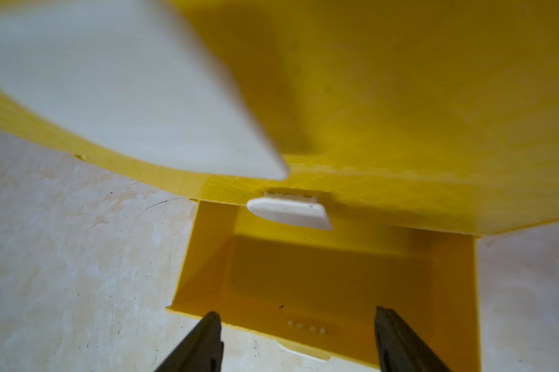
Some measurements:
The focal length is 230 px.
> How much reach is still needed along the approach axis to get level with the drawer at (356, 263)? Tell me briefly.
Roughly 0.087 metres ahead of the tips.
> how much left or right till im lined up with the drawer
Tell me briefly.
Estimate: 0.047 metres right.
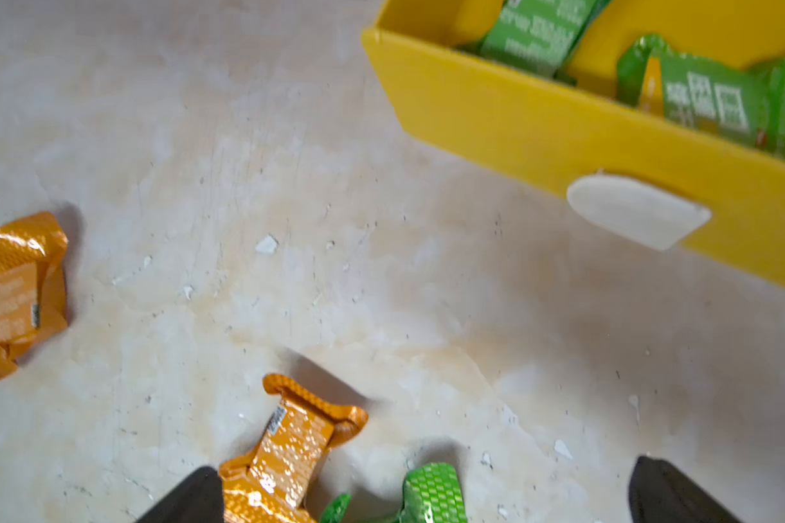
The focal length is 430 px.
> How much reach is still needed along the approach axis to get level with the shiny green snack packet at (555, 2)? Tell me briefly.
Roughly 0.129 metres ahead of the tips.
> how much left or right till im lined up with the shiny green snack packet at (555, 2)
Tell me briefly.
Estimate: 0.047 metres right.
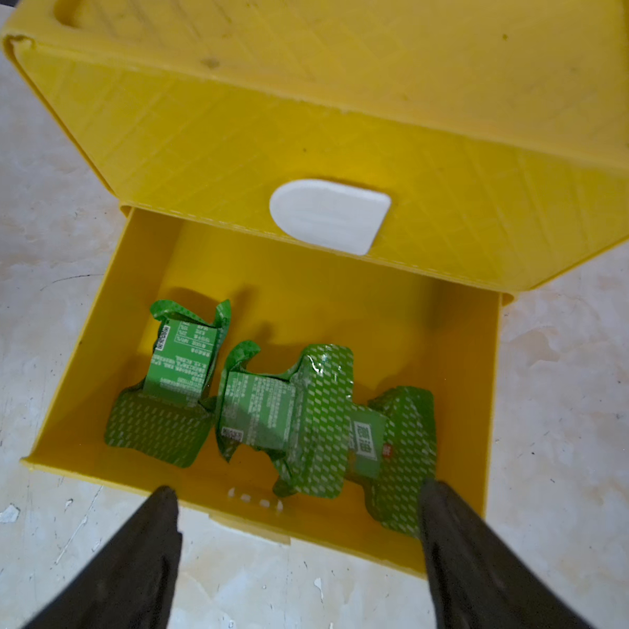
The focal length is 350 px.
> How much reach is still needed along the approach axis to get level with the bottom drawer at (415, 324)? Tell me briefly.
Roughly 0.132 metres ahead of the tips.
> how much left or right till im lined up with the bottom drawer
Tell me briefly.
Estimate: 0.071 metres right.
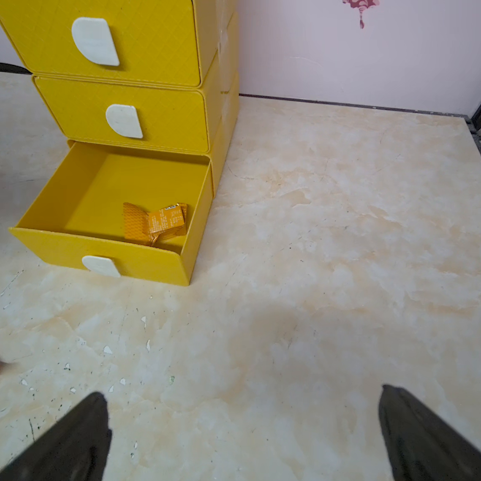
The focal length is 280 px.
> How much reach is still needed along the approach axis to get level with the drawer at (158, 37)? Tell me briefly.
Roughly 0.228 metres ahead of the tips.
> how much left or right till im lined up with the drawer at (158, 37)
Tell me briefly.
Estimate: 0.077 metres left.
